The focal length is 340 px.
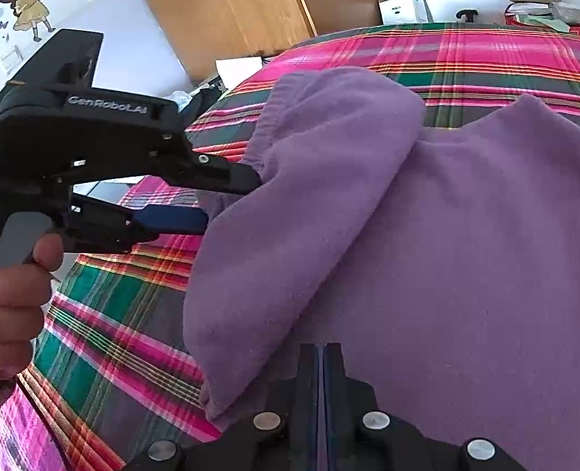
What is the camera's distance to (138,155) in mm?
139

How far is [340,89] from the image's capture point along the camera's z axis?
202 millimetres

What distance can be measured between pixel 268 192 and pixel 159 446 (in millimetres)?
123

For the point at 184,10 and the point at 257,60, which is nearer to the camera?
the point at 257,60

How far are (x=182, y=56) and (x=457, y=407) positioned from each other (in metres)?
1.738

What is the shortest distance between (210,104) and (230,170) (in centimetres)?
70.2

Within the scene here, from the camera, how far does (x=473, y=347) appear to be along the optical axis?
0.113 m

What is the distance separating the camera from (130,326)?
0.691 ft

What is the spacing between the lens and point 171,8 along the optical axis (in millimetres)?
1183

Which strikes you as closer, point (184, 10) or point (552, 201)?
point (552, 201)

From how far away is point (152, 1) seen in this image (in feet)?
3.925

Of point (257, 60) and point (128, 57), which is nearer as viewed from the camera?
point (257, 60)

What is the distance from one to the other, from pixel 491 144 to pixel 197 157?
0.166 meters

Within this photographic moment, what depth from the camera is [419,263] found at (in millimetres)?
147

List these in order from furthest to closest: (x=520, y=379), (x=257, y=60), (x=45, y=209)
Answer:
(x=257, y=60)
(x=45, y=209)
(x=520, y=379)

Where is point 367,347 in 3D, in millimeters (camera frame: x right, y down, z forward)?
(32, 46, 132)

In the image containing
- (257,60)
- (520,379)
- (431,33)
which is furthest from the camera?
(257,60)

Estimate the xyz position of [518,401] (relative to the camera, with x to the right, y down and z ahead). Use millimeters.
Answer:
(84, 60, 92)

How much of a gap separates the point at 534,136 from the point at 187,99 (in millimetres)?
958

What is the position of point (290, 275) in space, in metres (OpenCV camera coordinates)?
(0.000, 0.017, 0.143)

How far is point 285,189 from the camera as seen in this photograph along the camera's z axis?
161 millimetres

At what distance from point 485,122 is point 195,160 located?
0.174m

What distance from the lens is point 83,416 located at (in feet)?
0.568
